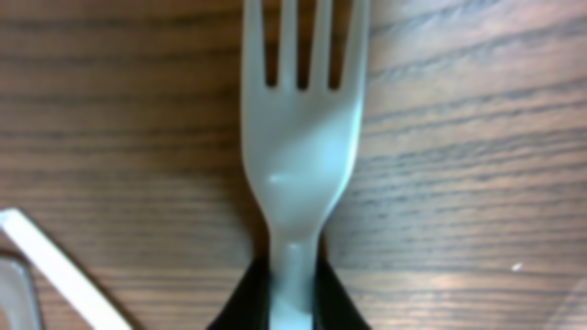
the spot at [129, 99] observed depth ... 6.7 centimeters
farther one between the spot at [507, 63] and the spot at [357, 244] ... the spot at [357, 244]
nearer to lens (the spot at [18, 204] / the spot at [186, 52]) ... the spot at [186, 52]
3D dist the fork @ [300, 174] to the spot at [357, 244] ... 3.3 centimeters
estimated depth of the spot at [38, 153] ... 7.6 centimeters
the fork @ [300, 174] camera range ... 7.0 centimeters
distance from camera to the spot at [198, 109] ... 6.7 centimeters
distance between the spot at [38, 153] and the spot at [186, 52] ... 5.1 centimeters
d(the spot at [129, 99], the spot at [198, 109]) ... 1.6 centimeters
